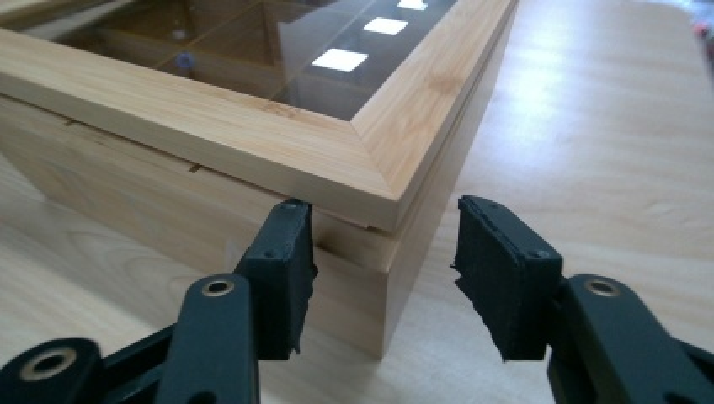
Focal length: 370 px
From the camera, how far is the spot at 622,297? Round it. I'd estimate 6 cm.
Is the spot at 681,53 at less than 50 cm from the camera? yes
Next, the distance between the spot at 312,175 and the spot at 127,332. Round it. I get 15 cm.
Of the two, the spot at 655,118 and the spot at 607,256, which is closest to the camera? The spot at 607,256 is in front.
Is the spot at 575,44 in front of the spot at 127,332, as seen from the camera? no
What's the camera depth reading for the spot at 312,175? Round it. Its depth is about 9 cm.
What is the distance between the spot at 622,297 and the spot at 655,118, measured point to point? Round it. 27 cm or so.
